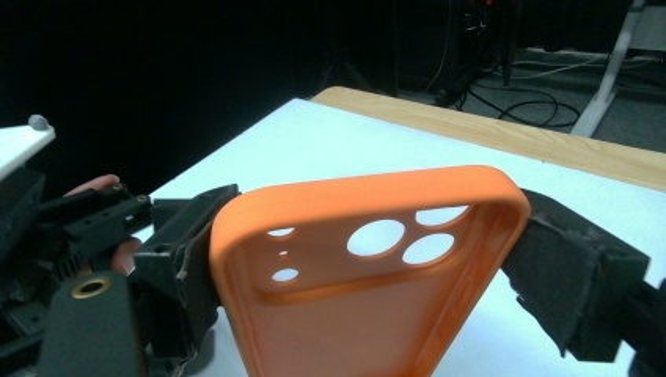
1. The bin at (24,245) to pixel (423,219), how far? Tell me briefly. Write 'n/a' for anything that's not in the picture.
n/a
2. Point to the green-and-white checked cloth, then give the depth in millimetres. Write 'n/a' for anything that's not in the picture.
n/a
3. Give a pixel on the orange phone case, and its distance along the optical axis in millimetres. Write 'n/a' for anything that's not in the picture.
(369,275), 91 millimeters
